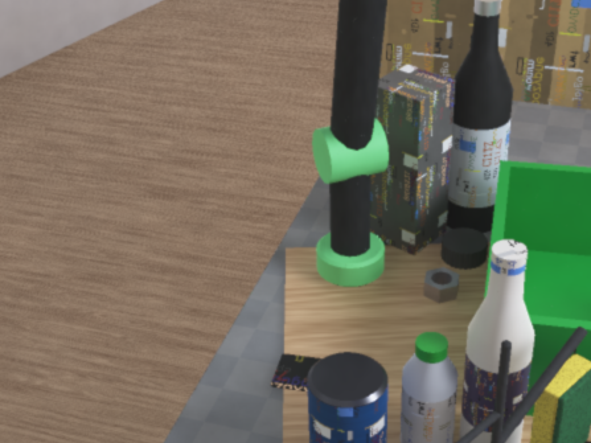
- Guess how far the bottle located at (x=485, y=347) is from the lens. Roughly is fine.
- 0.9 metres
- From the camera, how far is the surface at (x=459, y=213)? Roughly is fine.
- 1.3 metres
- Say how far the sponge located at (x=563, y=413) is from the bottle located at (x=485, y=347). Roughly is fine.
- 0.1 metres
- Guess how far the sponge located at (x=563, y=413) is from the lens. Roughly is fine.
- 0.9 metres
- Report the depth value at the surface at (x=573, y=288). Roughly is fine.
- 1.2 metres
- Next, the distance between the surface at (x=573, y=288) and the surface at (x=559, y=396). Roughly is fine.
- 0.4 metres
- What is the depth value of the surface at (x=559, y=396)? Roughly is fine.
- 0.9 metres
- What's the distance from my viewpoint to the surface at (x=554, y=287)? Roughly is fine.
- 1.2 metres
